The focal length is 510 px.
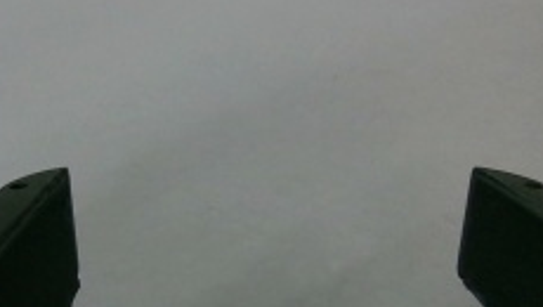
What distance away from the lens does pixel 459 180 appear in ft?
0.495

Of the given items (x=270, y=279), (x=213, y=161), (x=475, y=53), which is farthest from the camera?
(x=475, y=53)

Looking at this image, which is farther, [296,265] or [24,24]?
[24,24]

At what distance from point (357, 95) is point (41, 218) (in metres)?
0.113

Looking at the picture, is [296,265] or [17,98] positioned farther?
[17,98]

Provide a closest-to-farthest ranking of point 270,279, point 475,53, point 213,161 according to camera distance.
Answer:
1. point 270,279
2. point 213,161
3. point 475,53

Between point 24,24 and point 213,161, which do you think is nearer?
point 213,161

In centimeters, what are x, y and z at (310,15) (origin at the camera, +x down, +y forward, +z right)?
(-5.0, 18.8, 1.4)

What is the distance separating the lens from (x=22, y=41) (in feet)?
0.612

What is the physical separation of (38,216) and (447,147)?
119mm

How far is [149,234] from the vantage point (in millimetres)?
143

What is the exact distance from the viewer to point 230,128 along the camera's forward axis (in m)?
0.162

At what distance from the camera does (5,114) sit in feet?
0.551

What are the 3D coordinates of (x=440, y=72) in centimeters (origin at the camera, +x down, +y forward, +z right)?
(-2.6, 17.2, 5.4)

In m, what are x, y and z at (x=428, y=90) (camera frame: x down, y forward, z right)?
(-0.020, 0.168, 0.050)

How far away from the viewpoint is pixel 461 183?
0.150m

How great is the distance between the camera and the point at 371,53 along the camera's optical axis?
178mm

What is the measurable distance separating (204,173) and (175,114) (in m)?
0.025

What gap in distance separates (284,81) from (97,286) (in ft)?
0.286

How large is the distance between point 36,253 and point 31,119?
104mm

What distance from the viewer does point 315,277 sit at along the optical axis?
0.136 meters

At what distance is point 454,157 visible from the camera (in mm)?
155

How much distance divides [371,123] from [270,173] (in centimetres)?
3.6
